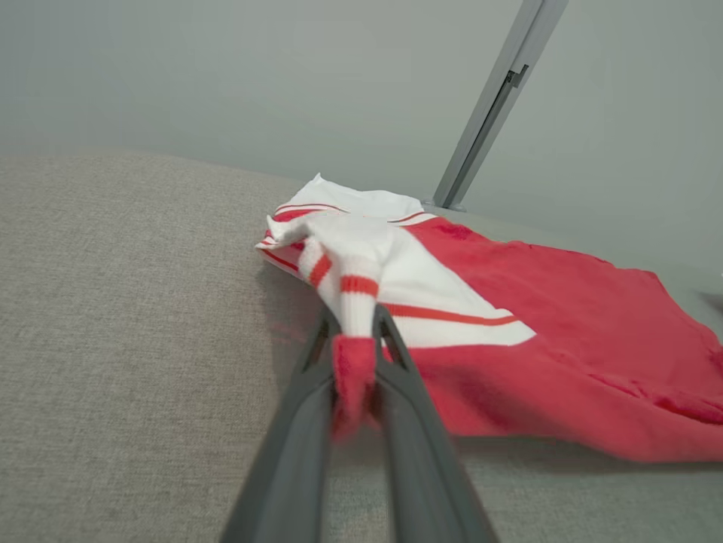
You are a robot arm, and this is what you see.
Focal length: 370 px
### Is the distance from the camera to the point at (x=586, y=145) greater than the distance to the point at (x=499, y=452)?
Yes

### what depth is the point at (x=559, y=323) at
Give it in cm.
27.3 centimetres

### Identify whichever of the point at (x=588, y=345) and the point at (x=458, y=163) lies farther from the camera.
The point at (x=458, y=163)

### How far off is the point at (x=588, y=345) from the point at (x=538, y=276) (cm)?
8.0 centimetres

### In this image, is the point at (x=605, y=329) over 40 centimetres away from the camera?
No

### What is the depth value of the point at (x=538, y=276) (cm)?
32.4 centimetres

